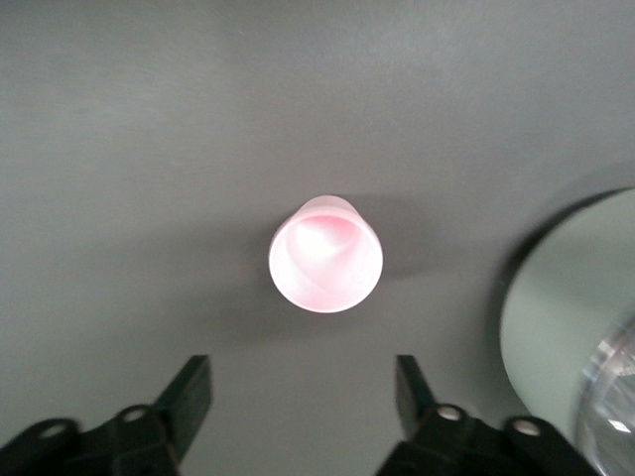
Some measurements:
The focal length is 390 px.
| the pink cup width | 7.2cm. |
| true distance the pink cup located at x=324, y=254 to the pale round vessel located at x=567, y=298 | 18.0cm. |
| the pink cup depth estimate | 32.0cm. |
